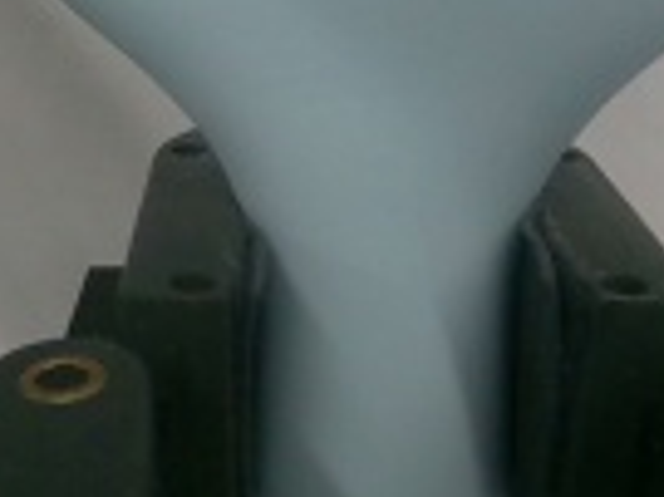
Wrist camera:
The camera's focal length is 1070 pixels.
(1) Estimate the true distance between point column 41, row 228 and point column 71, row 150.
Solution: 15 mm
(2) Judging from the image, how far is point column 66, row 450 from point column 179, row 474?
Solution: 14 mm
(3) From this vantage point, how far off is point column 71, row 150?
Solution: 180 mm
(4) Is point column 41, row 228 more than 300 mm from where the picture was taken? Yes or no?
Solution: no
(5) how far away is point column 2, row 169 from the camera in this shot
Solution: 179 mm
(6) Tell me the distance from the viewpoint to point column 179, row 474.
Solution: 78 mm
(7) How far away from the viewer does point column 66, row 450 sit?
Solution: 66 mm
